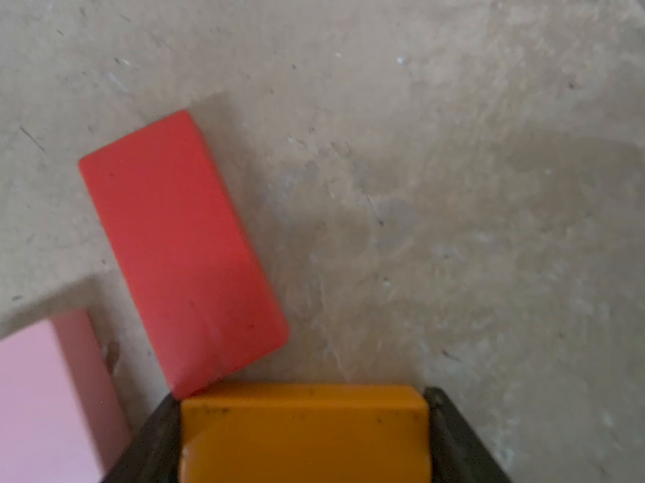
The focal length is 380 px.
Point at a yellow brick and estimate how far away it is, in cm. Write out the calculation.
Position in the image: (300, 460)
Endpoints: (181, 460), (430, 460)
Apparent size = 430 - 181 = 249 px
Real size ≈ 5.4 cm
Depth = focal length × real size / apparent size = 380 × 5.4 / 249 = 8.2 cm
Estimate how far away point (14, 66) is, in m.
0.112
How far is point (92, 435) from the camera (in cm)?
8.8
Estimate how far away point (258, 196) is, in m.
0.106
